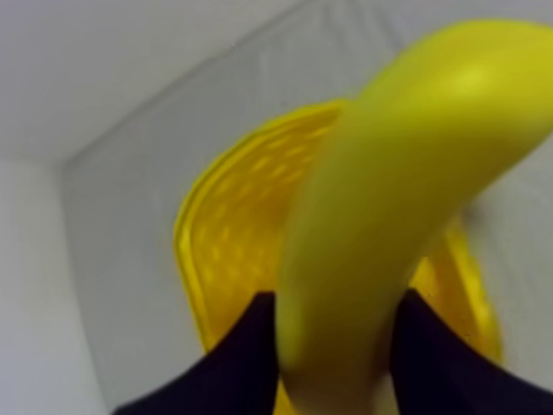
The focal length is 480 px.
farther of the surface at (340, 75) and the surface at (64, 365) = surface at (64, 365)
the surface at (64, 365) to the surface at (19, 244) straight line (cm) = 16.5
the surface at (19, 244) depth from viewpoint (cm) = 56.6
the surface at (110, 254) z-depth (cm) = 53.7
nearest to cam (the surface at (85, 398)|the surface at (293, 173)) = surface at (293, 173)
